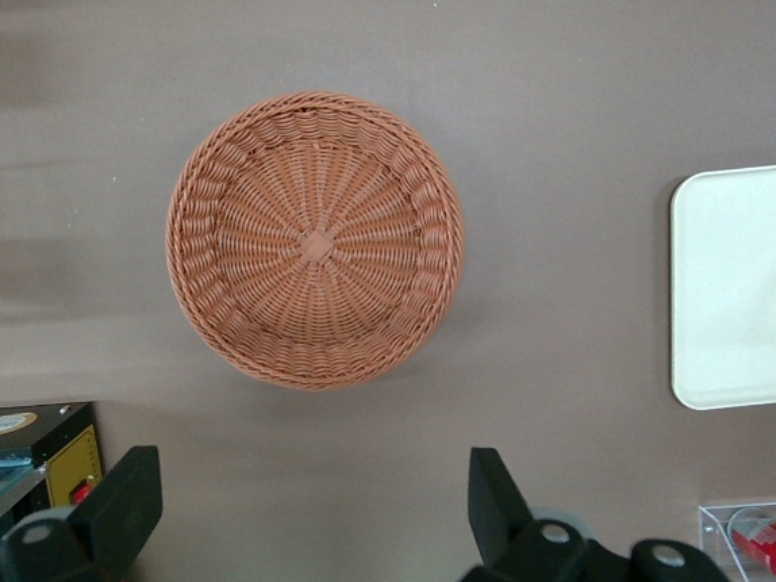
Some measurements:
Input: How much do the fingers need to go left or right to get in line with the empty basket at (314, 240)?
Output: About 3.2 cm left.
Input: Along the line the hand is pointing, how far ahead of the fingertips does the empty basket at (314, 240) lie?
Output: 40.7 cm.
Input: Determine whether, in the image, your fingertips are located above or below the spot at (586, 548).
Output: The fingertips appear above the spot at (586, 548) in the image.
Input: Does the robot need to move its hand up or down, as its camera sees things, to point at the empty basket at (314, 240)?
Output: It has to go up to point at the empty basket at (314, 240).
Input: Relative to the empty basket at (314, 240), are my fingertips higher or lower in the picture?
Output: The fingertips are lower in the picture.
